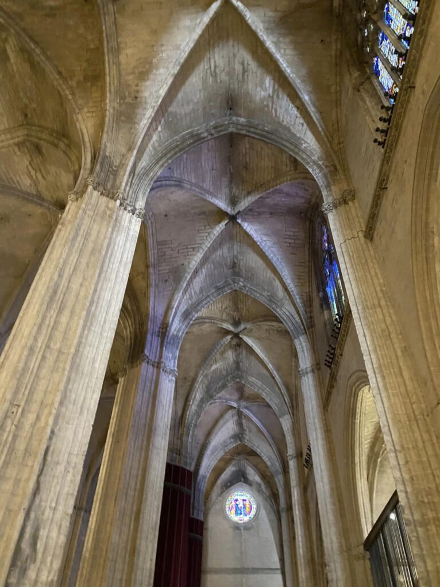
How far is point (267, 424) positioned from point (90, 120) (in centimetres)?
1392

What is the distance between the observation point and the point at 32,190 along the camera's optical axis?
1026 centimetres

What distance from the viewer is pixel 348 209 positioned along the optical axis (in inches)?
273

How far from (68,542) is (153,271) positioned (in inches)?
354

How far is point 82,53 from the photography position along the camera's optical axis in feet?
27.9

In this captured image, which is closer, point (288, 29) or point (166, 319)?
point (288, 29)

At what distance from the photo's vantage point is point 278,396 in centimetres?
1540

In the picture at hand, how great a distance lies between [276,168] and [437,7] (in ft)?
20.7

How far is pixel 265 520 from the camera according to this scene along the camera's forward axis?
20.2m

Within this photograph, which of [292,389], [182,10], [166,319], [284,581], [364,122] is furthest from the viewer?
[284,581]

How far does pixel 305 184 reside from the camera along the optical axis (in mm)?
10961

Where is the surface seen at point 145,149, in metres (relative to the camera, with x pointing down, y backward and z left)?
(-2.56, -8.17, 1.33)

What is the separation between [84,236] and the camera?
6.11 m

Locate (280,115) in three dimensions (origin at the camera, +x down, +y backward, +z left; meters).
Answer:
(-3.42, -8.88, -1.15)

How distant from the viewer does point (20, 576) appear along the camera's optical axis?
144 inches

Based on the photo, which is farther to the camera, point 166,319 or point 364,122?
point 166,319

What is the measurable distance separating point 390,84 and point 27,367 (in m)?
5.85

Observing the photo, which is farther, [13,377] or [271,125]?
[271,125]

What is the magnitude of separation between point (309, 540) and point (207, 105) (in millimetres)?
10734

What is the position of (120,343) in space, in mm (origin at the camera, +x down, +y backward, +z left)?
(1510, -13859, 2995)

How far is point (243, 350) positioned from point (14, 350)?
37.2ft

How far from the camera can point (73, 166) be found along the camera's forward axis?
8930 millimetres

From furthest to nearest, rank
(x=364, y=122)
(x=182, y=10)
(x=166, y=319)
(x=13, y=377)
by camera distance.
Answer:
(x=166, y=319), (x=182, y=10), (x=364, y=122), (x=13, y=377)
